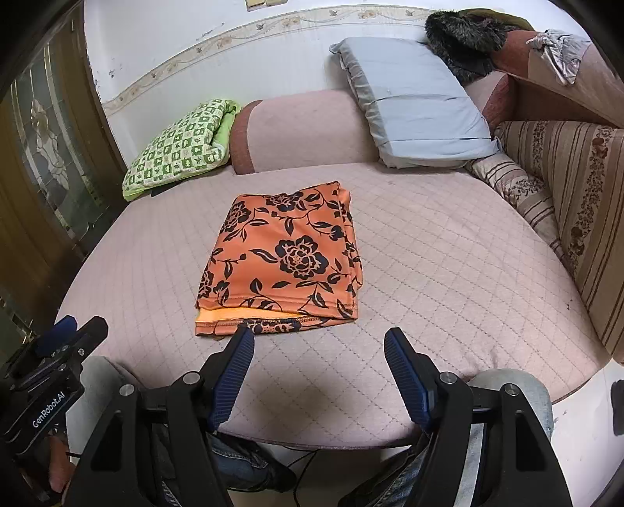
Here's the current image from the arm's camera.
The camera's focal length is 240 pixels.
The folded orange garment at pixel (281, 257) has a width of 25.0 cm.
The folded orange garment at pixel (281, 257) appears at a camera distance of 36.3 cm.
